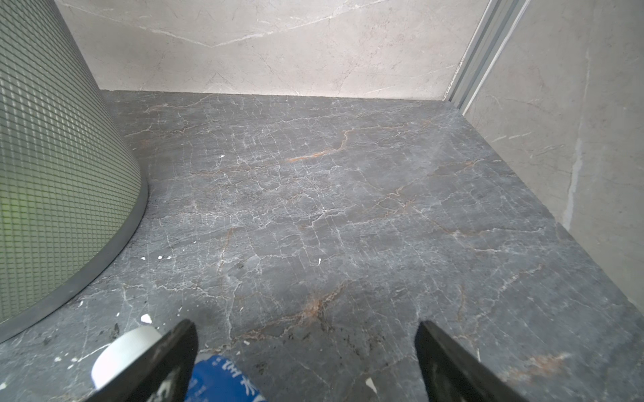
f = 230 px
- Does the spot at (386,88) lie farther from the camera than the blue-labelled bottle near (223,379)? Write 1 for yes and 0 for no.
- 1
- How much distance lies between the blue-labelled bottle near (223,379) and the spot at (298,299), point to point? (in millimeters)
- 80 mm
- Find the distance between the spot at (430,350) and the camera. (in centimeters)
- 8.4 cm
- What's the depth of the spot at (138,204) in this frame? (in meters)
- 0.207 m
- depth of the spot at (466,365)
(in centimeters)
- 6.7 cm
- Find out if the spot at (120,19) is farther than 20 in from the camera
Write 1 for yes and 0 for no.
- 0
